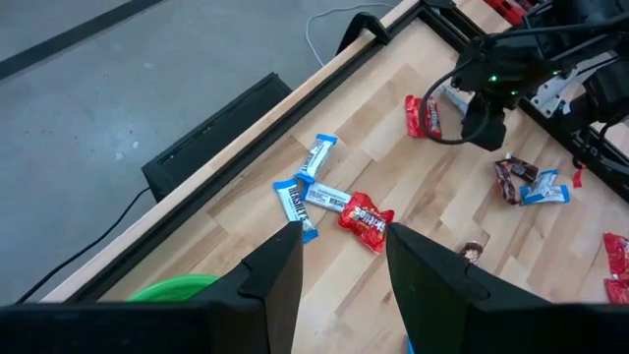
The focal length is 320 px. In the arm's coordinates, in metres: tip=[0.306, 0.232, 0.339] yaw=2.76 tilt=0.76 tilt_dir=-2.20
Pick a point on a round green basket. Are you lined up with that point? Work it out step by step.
Round green basket: pixel (175, 289)
Going straight down, the gripper lands at: (269, 290)
Gap right in the picture: about -0.093 m
Gap up in the picture: about -0.007 m
Picture right, in the arm's axes = (cos(yaw), sin(yaw)) = (cos(2.76), sin(2.76)) = (-0.928, 0.372)
Picture up, in the arm's axes = (-sin(yaw), cos(yaw)) = (-0.372, -0.928)
Move = gap right * picture right + gap up * picture up = -0.093 * (-0.928, 0.372) + (-0.007) * (-0.372, -0.928) = (0.089, -0.028) m
Goal = tip + move = (0.306, 0.232) + (0.089, -0.028) = (0.395, 0.204) m
Distance to move = sqrt(0.089^2 + (-0.028)^2) = 0.093 m
Lined up (within 0.02 m)? 0.093 >= 0.02, so no
